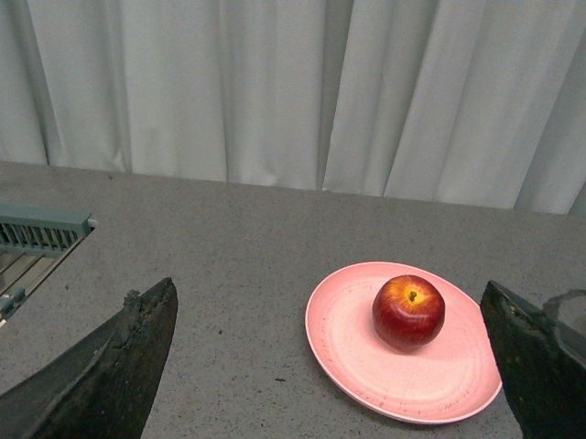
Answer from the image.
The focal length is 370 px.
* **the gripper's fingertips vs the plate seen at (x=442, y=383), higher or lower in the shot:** Higher.
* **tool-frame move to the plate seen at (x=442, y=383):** Right: 15.2 centimetres; down: 27.6 centimetres; forward: 17.4 centimetres.
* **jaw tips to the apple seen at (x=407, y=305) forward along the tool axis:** 21.7 centimetres.
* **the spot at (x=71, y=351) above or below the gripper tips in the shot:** Below.
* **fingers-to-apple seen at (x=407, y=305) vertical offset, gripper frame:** Down: 20.5 centimetres.
